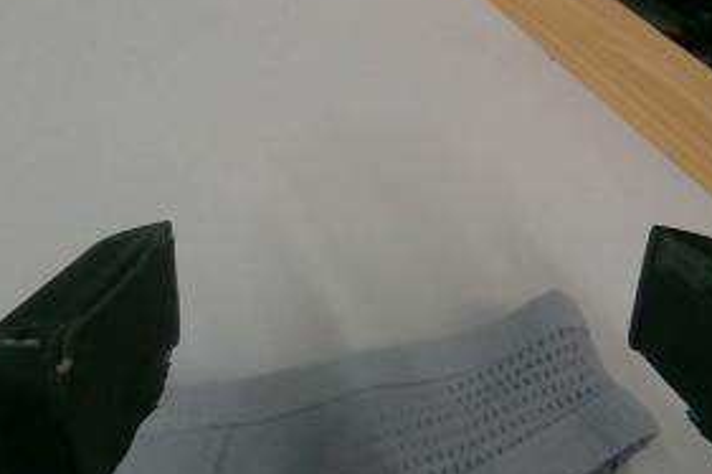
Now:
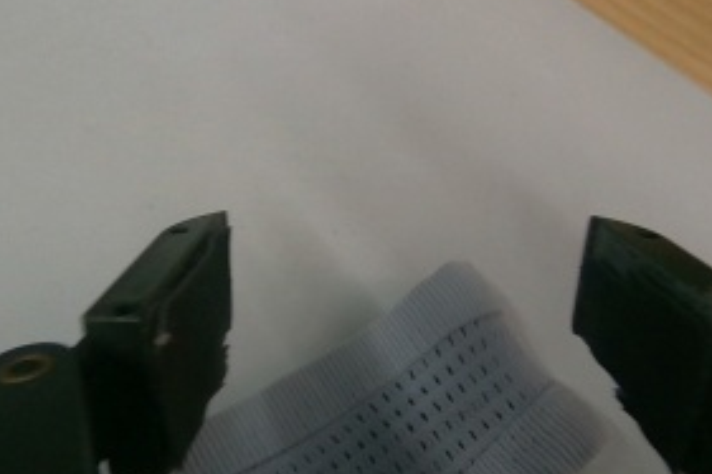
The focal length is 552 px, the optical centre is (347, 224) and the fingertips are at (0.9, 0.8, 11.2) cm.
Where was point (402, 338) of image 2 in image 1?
[460, 354]
